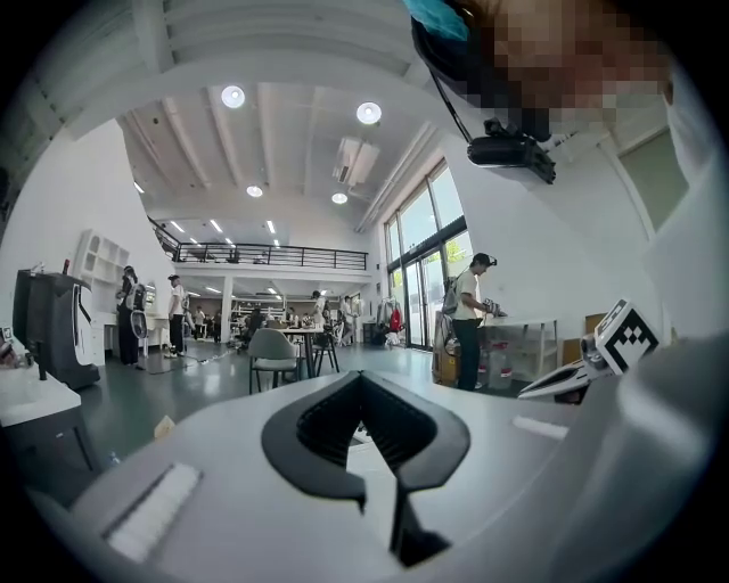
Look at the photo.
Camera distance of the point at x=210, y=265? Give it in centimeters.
496.9 cm

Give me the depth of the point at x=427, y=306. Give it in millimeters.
4061 mm

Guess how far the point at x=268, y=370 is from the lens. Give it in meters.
1.425 m

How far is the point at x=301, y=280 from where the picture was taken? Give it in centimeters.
630.7 cm

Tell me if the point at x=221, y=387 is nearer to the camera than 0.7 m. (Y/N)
N

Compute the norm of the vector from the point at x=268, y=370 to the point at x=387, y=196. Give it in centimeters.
574.7 cm

